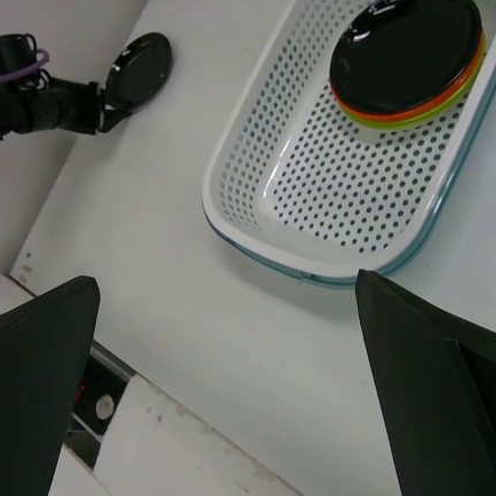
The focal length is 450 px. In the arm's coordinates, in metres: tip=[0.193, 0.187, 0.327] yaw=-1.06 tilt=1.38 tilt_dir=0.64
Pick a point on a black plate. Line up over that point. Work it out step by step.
Black plate: pixel (412, 44)
Where the gripper would land: (428, 385)
Gap right in the picture ≈ 0.055 m (as if seen from straight overhead; perspective puts the point's pixel left of the landing spot)
Gap up in the picture ≈ 0.312 m
Picture right, in the arm's axes = (cos(yaw), sin(yaw)) = (cos(-1.06), sin(-1.06)) = (0.489, -0.872)
Picture up, in the arm's axes = (-sin(yaw), cos(yaw)) = (0.872, 0.489)
Move = gap right · picture right + gap up · picture up = 0.055 · (0.489, -0.872) + 0.312 · (0.872, 0.489) = (0.299, 0.105) m
Target = tip + move = (0.193, 0.187) + (0.299, 0.105) = (0.492, 0.292) m
Length of the move = √(0.299² + 0.105²) = 0.317 m
Lined up before moving (within 0.02 m)? 0.317 ≥ 0.02, so no
